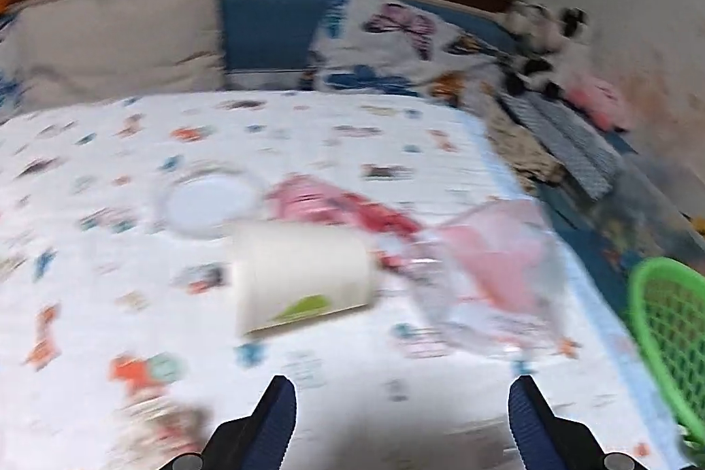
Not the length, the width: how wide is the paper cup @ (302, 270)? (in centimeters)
I'd say 6.0 cm.
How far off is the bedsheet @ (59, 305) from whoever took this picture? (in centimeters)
The bedsheet @ (59, 305) sits about 22.0 cm away.
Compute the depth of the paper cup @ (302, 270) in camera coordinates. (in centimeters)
Looks like 23.1 cm.
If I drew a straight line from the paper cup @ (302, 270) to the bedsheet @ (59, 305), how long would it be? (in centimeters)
Looks like 18.4 cm.
